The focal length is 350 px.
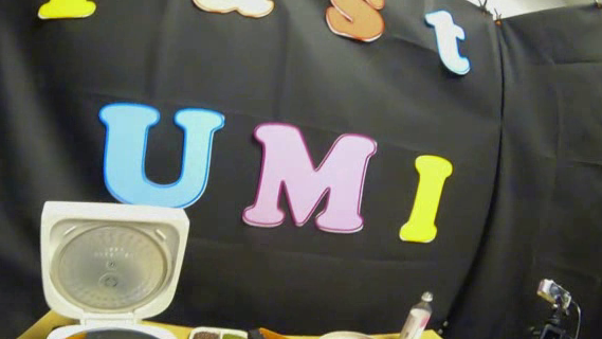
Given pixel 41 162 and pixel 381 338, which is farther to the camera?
pixel 381 338

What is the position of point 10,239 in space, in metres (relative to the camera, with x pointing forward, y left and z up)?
(0.676, 0.806, -0.236)

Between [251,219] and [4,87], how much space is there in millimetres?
834

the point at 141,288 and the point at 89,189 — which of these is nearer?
the point at 141,288

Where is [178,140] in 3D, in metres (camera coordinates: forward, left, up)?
(0.837, 0.317, 0.089)

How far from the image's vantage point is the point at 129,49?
0.79 metres

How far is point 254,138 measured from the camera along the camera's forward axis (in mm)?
897

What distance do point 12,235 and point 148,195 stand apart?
17.72 inches

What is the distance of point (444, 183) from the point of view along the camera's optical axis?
1085mm

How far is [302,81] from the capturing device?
36.68 inches

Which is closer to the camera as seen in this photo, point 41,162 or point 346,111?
point 41,162

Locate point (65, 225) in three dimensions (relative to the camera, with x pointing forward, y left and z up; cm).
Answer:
(40.5, 34.4, -9.6)

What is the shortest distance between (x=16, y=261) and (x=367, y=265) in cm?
106.0

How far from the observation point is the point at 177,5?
83.5 cm

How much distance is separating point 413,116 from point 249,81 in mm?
531

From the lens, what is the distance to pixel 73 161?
75.0 cm

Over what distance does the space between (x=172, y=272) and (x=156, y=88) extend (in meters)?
0.56

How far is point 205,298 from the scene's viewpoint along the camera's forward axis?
33.52 inches

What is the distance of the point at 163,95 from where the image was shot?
82.6 centimetres

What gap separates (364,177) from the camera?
982 millimetres

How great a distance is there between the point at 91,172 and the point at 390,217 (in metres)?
0.88
